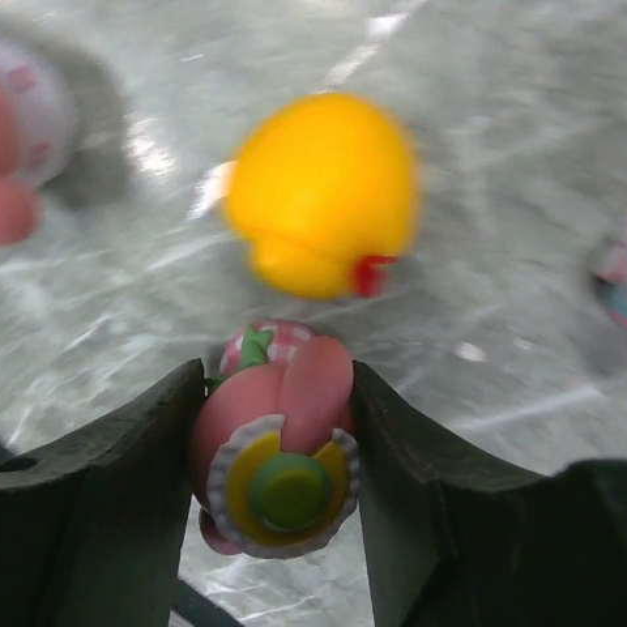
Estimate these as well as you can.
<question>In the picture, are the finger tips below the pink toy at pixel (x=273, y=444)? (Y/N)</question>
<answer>N</answer>
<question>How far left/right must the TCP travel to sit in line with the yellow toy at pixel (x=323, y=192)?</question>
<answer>1.0 centimetres right</answer>
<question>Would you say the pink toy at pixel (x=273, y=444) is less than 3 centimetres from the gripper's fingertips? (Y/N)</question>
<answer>N</answer>
